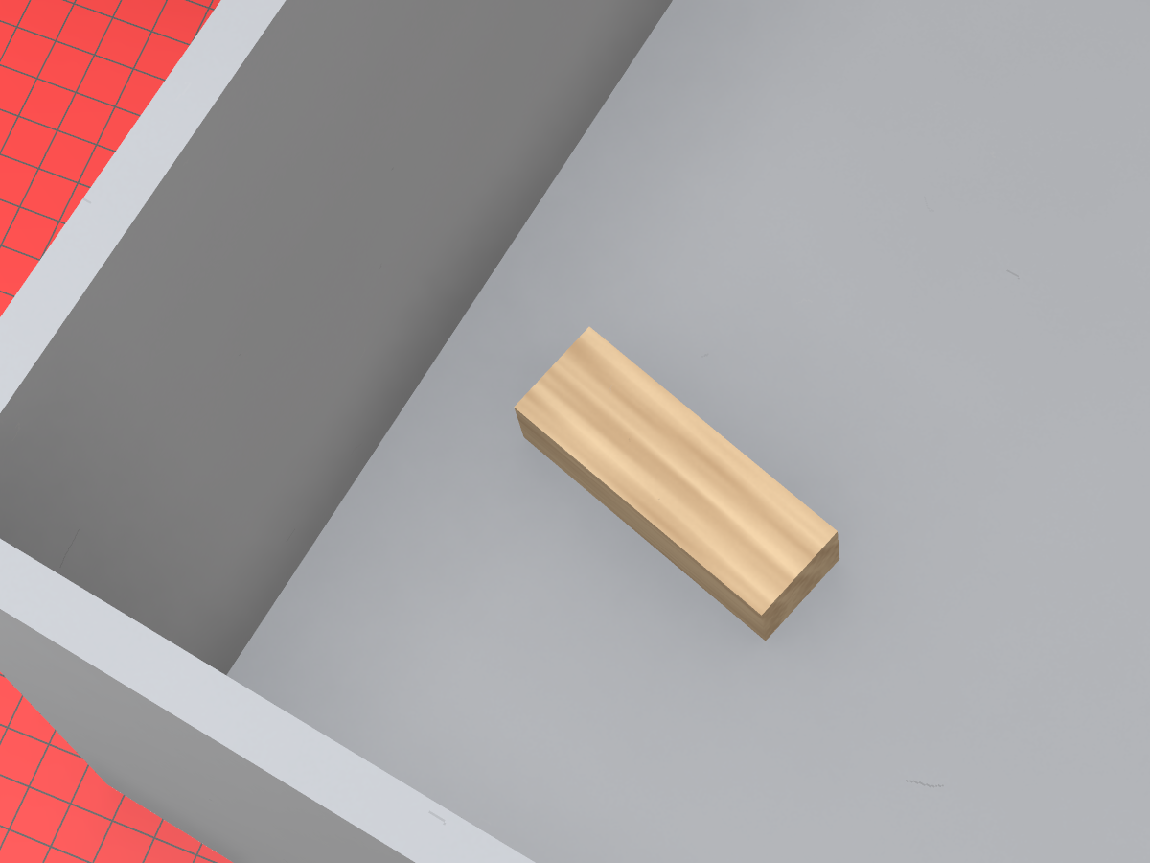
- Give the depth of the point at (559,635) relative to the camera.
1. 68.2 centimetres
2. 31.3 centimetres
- 1
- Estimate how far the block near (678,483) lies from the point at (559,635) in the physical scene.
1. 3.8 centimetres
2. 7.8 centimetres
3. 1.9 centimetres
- 1
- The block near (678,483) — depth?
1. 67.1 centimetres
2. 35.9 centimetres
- 1
